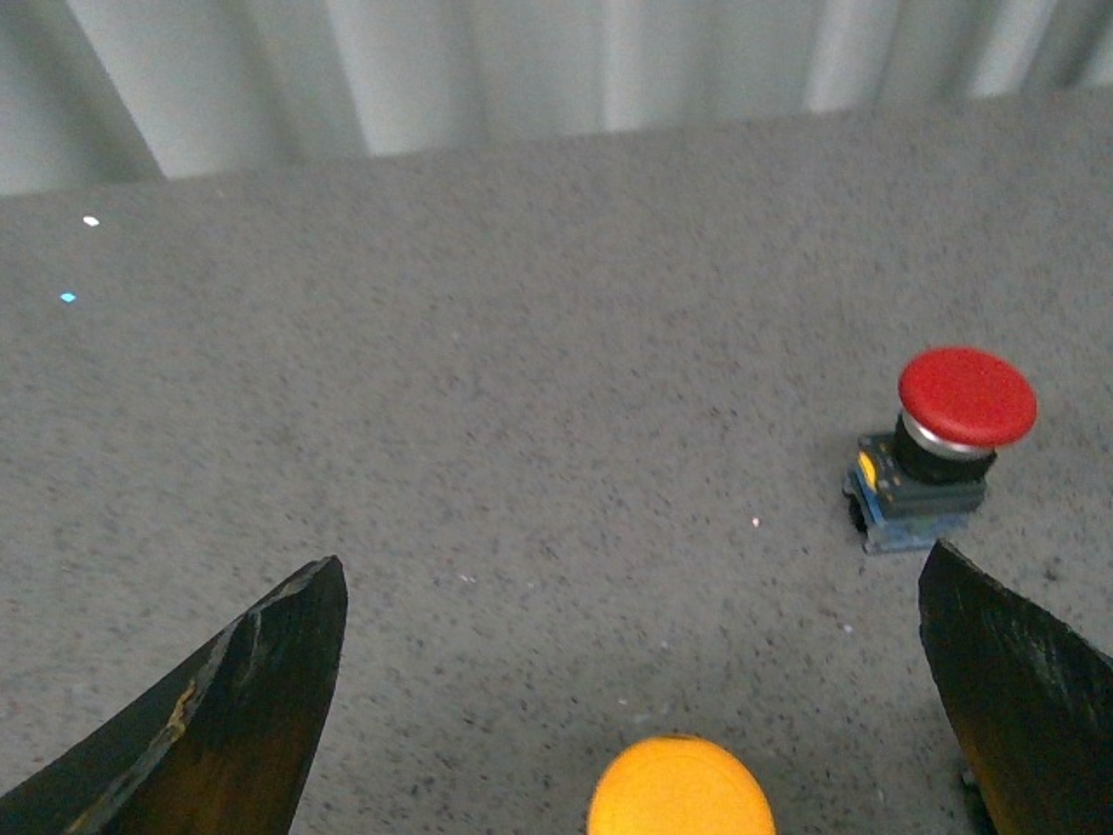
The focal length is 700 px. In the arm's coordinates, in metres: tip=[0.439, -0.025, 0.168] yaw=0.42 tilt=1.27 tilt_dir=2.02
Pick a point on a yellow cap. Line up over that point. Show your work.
Yellow cap: at (670, 783)
Spot straight below the gripper: (619, 810)
Error right in the picture: about 0.010 m
Error up in the picture: about -0.012 m (as if seen from straight overhead; perspective puts the point's pixel above the landing spot)
Picture right, in the arm's axes = (cos(yaw), sin(yaw)) = (cos(0.42), sin(0.42)) = (0.913, 0.408)
Picture up, in the arm's axes = (-sin(yaw), cos(yaw)) = (-0.408, 0.913)
Move = error right * picture right + error up * picture up = 0.010 * (0.913, 0.408) + (-0.012) * (-0.408, 0.913) = (0.014, -0.007) m
New position = tip + move = (0.439, -0.025) + (0.014, -0.007) = (0.453, -0.032) m
Length of the move = sqrt(0.014^2 + (-0.007)^2) = 0.016 m
Lined up before moving (within 0.02 m)? 0.016 < 0.02, so yes
